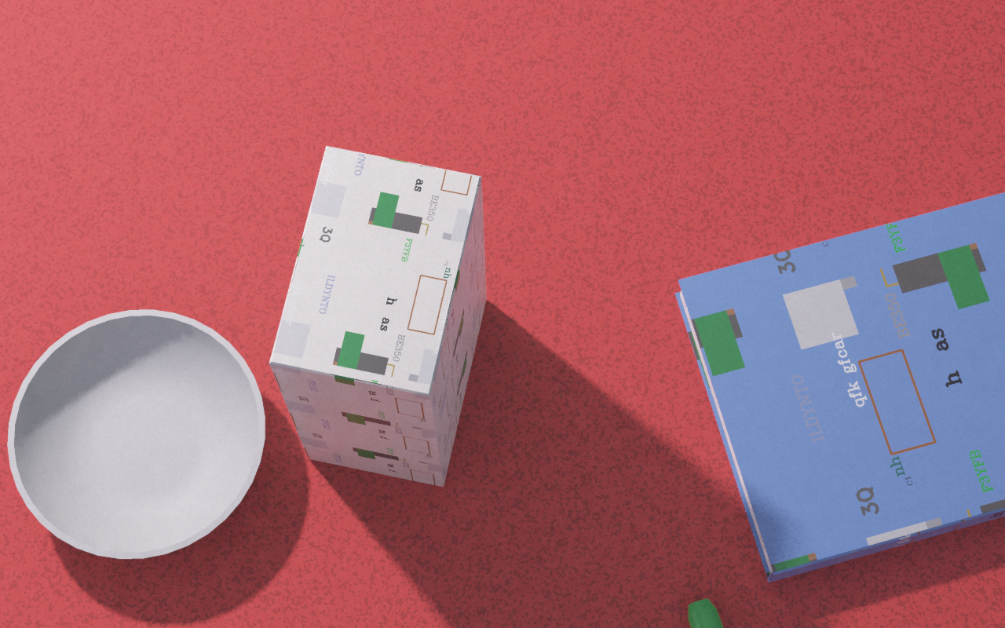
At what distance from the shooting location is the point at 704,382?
0.952 meters

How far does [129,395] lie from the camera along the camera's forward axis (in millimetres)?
948

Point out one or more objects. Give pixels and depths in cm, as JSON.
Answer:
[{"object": "bowl", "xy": [136, 434], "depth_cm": 94.2}]

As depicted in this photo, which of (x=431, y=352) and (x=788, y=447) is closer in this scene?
(x=431, y=352)

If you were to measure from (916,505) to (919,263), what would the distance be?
11.9cm

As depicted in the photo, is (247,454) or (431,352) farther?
(247,454)

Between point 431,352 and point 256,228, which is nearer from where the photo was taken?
point 431,352

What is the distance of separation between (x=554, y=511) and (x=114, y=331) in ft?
0.745

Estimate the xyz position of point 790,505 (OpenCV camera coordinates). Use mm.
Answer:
(134, 89, 912)

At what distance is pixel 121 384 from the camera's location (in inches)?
37.39

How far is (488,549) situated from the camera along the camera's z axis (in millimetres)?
928

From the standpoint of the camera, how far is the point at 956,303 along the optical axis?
3.093 ft

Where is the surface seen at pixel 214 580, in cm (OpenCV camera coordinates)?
(-13.5, 12.5, 92.4)

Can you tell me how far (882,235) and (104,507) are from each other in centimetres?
39.5

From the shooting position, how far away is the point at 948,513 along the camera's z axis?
0.911m

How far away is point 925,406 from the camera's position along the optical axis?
3.042ft

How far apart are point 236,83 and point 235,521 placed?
228 mm

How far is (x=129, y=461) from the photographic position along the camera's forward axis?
3.078ft
